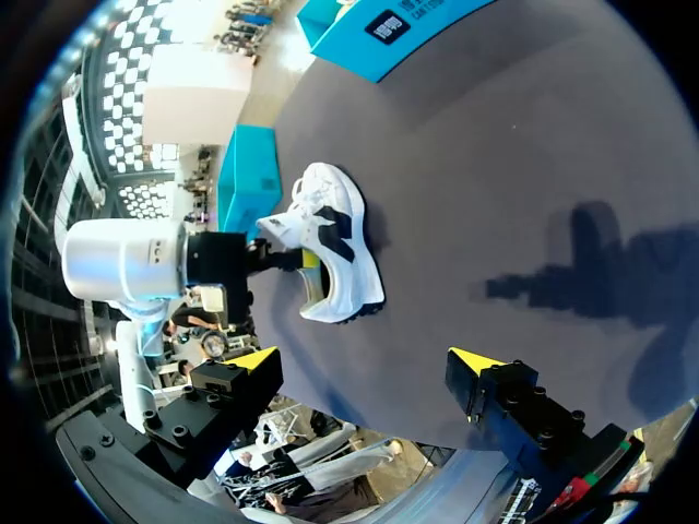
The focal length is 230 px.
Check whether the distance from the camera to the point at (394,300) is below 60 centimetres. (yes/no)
Yes

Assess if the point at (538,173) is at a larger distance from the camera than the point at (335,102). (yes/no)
No

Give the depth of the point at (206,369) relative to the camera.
The distance from the camera to the point at (206,369) is 7 centimetres.

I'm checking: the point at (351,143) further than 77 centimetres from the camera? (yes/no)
No

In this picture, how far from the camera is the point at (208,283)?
From the viewpoint of this photo, the point at (208,283) is 22 centimetres away.

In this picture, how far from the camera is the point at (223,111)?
The depth of the point at (223,111) is 360 centimetres.

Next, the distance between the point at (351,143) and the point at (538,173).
A straight line from the point at (351,143) to the point at (538,173) would be 32 centimetres long.

